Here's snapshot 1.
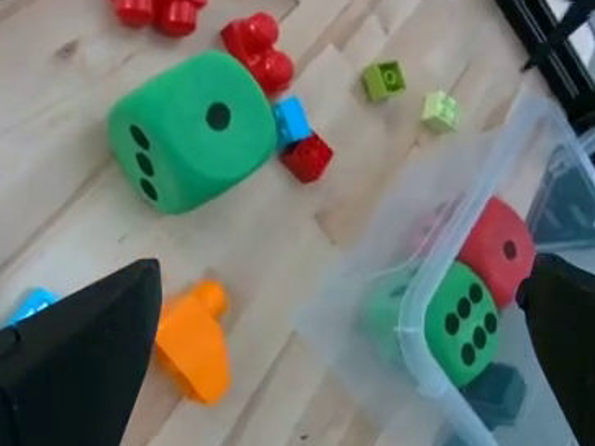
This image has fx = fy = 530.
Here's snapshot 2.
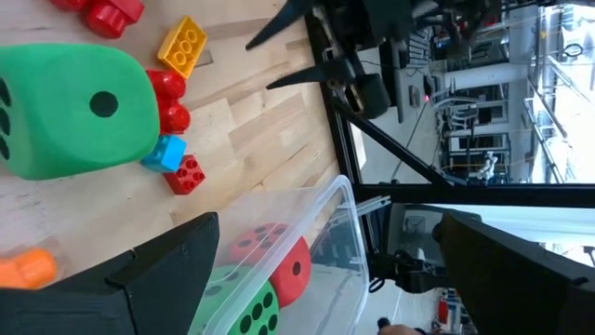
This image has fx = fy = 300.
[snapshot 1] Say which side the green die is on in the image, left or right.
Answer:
right
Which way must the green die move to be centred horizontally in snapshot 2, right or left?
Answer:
right
